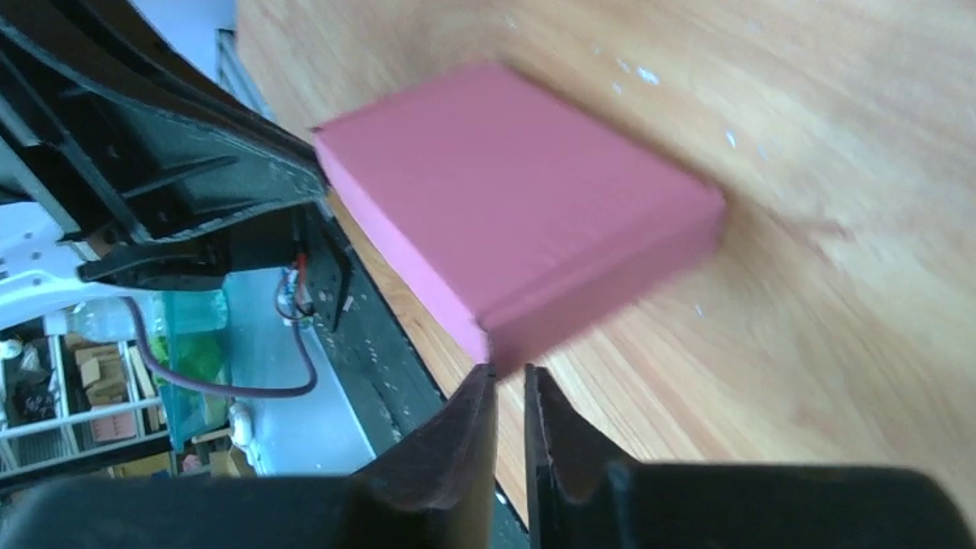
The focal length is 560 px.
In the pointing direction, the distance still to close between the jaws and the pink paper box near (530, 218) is 40 millimetres.
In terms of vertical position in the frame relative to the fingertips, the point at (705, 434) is further down.
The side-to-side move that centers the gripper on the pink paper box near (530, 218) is 11 millimetres to the right.
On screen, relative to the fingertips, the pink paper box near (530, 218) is higher.
